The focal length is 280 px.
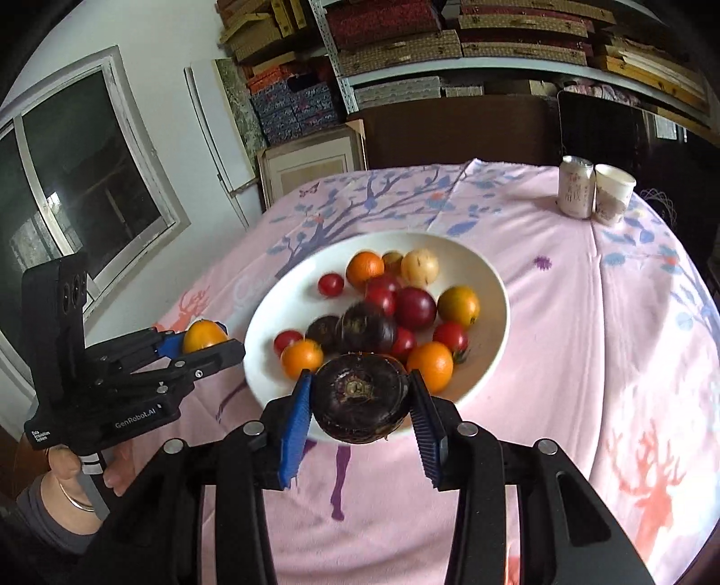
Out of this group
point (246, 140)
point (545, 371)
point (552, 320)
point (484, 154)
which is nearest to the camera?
point (545, 371)

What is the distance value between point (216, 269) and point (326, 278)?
11.36 inches

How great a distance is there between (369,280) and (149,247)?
1.311m

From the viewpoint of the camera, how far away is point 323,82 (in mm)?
1045

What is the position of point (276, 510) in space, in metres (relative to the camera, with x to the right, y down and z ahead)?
(-0.066, 0.159, 0.166)

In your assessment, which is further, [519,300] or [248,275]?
[248,275]

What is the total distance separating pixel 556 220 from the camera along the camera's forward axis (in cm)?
33.4

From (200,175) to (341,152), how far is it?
73.7cm

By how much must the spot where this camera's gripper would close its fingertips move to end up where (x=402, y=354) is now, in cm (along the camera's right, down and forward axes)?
(3.1, 0.1, 8.3)

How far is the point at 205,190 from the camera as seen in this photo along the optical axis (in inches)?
46.53

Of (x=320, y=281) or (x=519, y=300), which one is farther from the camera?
(x=320, y=281)

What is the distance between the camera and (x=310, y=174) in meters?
1.278

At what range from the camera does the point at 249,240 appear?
1.728 feet

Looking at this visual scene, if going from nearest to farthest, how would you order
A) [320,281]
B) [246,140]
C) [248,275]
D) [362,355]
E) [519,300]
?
1. [362,355]
2. [519,300]
3. [320,281]
4. [248,275]
5. [246,140]

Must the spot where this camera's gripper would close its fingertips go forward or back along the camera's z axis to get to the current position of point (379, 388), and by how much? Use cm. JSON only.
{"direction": "back", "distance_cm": 2.2}

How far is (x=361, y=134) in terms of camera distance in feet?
3.532

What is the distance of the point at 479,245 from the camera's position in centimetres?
33.6

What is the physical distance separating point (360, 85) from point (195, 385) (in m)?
1.333

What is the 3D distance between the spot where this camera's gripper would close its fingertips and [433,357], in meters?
0.078

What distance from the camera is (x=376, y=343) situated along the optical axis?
0.203 metres

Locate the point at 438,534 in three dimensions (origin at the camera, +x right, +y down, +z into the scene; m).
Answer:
(0.050, 0.149, 0.131)

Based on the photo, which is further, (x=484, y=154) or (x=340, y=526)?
(x=484, y=154)

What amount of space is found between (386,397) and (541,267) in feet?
0.914

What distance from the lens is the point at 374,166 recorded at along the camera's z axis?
1175 millimetres

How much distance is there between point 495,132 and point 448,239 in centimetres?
95.6

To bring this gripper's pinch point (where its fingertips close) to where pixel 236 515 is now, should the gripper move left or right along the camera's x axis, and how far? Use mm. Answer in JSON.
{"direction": "left", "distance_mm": 28}

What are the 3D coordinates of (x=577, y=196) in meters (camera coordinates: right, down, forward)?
(0.328, -0.169, 0.302)
